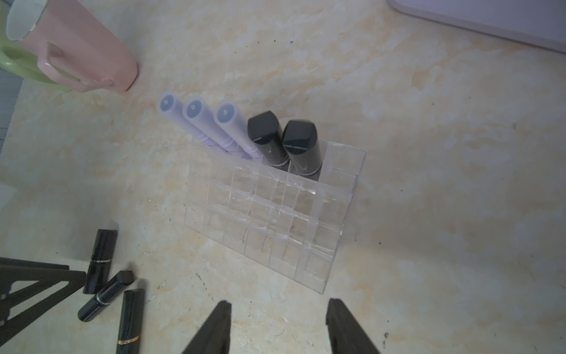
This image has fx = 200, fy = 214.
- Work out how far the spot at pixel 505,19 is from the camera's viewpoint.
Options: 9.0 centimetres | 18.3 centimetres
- 18.3 centimetres
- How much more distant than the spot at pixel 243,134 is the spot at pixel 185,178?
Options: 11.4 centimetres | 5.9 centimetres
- 11.4 centimetres
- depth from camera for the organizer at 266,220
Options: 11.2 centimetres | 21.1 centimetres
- 21.1 centimetres
